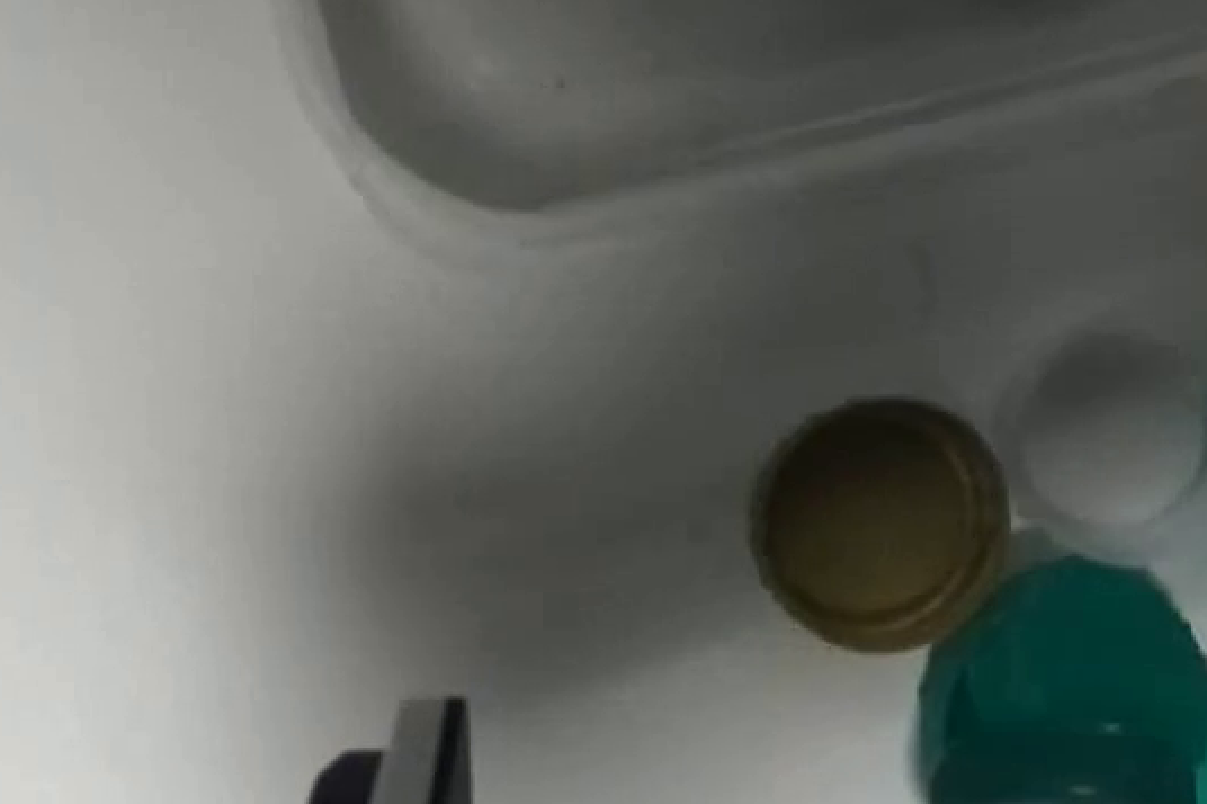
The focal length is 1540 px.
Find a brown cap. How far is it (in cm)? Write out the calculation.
Location: (879, 487)
Edges: (753, 526), (1007, 526)
Apparent size = 1007 − 753 = 254 px
Real size ≈ 4.1 cm
Depth = focal length × real size / apparent size = 1540 × 4.1 / 254 = 24.9 cm
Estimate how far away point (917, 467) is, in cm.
24.2
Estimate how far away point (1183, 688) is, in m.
0.23
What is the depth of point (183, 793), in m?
0.24
